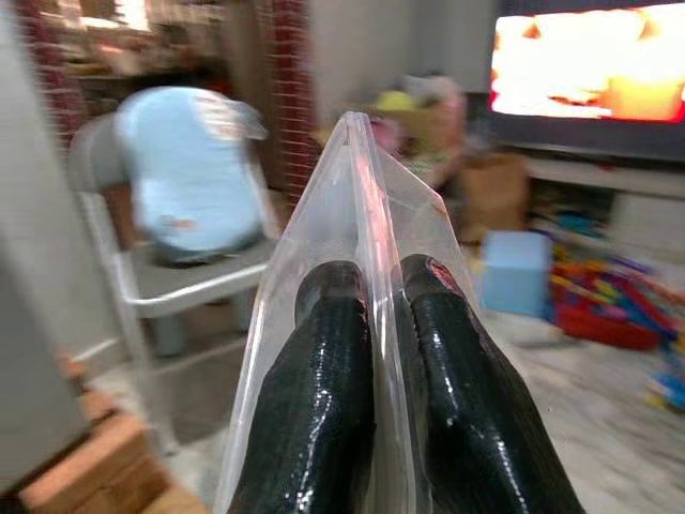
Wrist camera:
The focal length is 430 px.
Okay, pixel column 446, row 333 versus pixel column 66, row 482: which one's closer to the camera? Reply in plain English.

The nearer to the camera, of pixel column 446, row 333 and pixel column 66, row 482, is pixel column 446, row 333.

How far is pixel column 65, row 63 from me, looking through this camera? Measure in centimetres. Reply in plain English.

Relative to the camera, pixel column 65, row 63 sits at a depth of 101.9 centimeters.

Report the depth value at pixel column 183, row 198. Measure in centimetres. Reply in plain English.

The depth of pixel column 183, row 198 is 102.2 centimeters.

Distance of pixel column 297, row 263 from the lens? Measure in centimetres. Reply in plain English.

Seen from the camera, pixel column 297, row 263 lies at a depth of 15.8 centimeters.

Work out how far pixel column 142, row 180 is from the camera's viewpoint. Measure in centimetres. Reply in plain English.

The scene depth at pixel column 142, row 180 is 101.7 centimeters.

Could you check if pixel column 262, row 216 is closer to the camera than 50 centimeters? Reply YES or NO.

NO

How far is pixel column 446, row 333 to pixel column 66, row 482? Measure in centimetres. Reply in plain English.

The distance from pixel column 446, row 333 to pixel column 66, row 482 is 100.9 centimeters.

